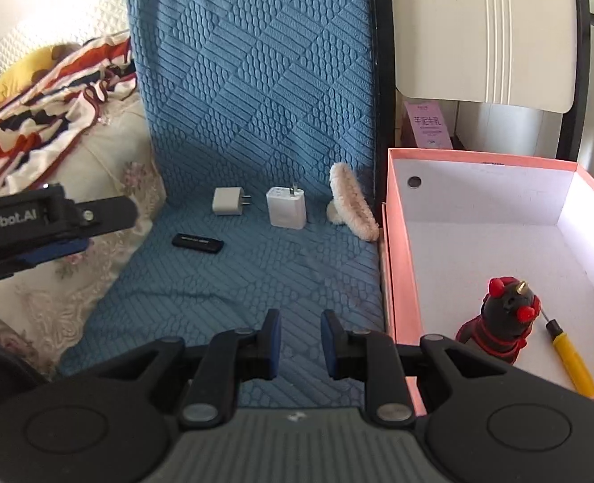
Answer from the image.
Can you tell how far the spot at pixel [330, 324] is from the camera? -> 4.3 inches
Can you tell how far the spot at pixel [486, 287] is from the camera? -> 13.6 inches
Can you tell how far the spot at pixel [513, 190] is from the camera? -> 15.2 inches
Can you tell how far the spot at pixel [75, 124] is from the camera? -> 19.5 inches
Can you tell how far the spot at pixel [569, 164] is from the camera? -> 13.4 inches
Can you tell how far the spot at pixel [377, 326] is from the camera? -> 12.7 inches
